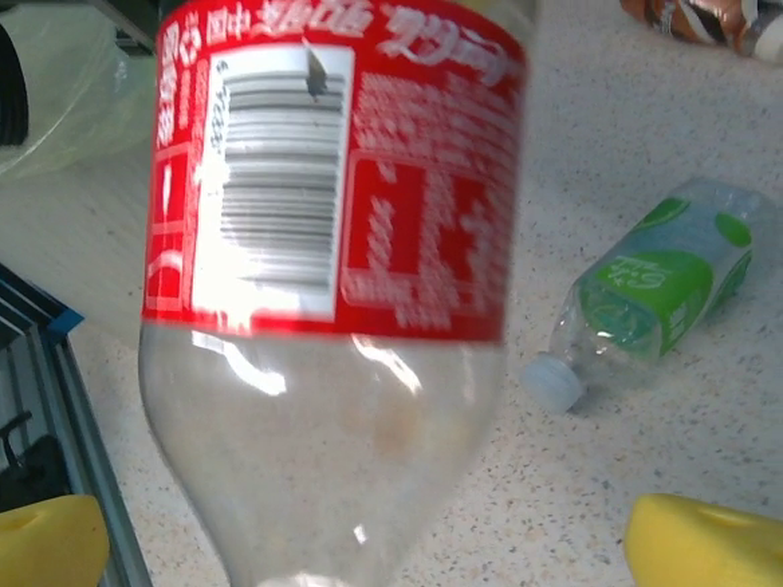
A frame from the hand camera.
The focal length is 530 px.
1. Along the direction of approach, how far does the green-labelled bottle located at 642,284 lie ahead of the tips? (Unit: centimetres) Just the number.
18.9
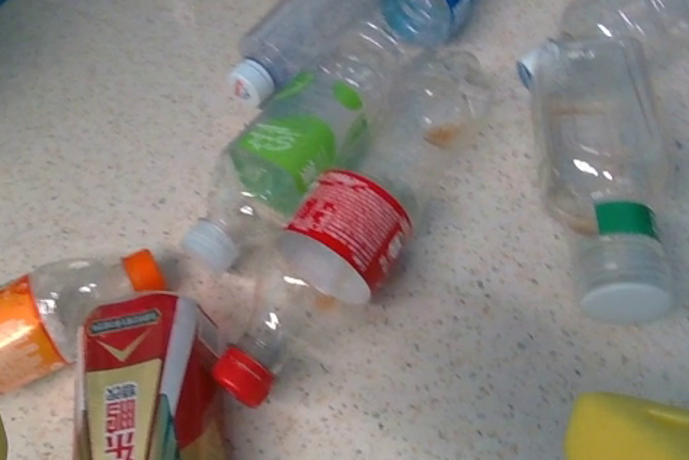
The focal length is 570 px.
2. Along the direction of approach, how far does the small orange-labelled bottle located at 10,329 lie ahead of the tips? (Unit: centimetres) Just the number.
18.3
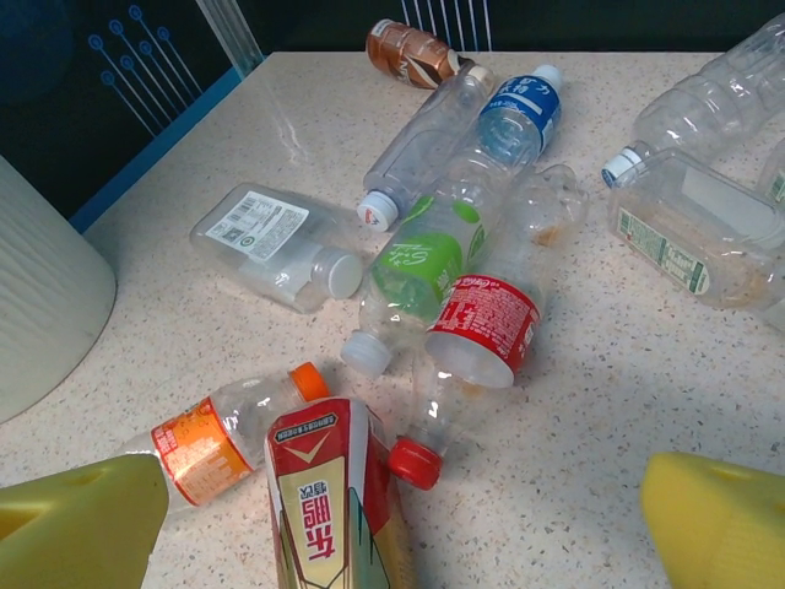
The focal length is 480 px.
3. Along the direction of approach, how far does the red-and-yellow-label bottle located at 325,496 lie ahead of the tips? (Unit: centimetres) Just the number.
10.5
